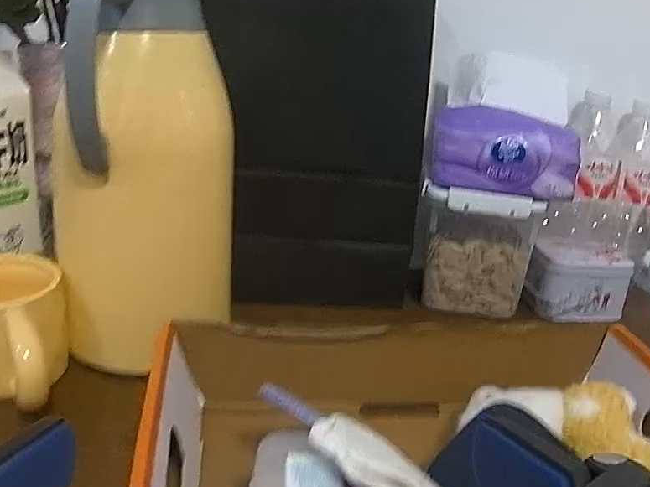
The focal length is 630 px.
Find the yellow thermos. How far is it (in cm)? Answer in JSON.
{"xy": [145, 161], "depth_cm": 40.6}
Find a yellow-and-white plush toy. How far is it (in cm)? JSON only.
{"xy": [607, 408], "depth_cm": 33.6}
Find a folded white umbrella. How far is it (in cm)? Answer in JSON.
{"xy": [377, 463], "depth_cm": 26.8}
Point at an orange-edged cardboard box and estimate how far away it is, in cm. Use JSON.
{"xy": [158, 379], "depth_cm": 33.0}
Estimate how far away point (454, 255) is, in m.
0.567
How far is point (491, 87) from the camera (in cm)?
56.4
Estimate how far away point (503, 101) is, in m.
0.557
